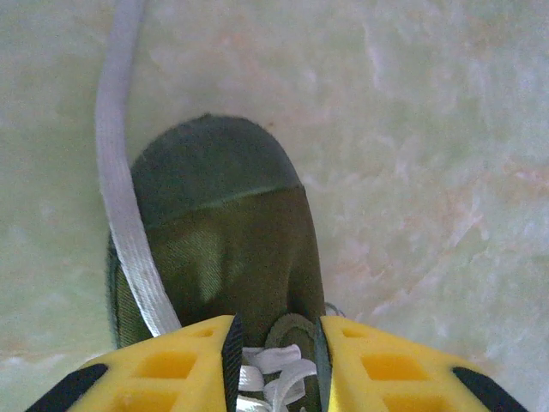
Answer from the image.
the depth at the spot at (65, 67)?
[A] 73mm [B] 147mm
B
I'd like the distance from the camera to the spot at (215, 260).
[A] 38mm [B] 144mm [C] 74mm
B
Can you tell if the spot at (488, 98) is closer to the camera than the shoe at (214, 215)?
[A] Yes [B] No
B
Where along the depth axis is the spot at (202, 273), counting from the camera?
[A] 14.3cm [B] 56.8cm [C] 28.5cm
A
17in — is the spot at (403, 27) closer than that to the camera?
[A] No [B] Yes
B
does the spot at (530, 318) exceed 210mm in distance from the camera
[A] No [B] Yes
B
